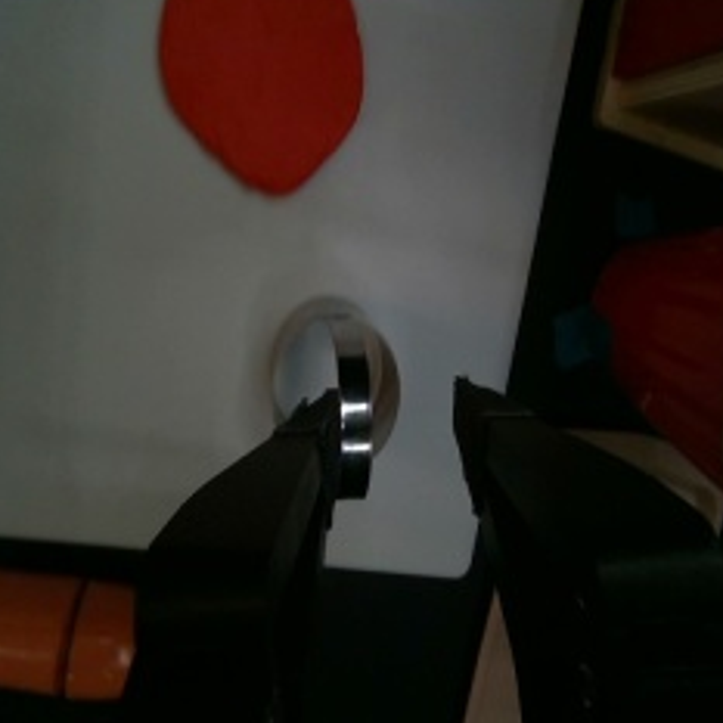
Is a round metal cutter in the frame? Reply YES or NO.
YES.
What distance is pixel (463, 110) from the camera at (cm)?
24.6
camera to the red dough disc near (265, 69) distance pls
Measure in cm.
22.3
Tell me how far it is between pixel (457, 48) and pixel (184, 197). Measure in cm.
14.5
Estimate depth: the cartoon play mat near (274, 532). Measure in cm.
Cartoon play mat not visible.
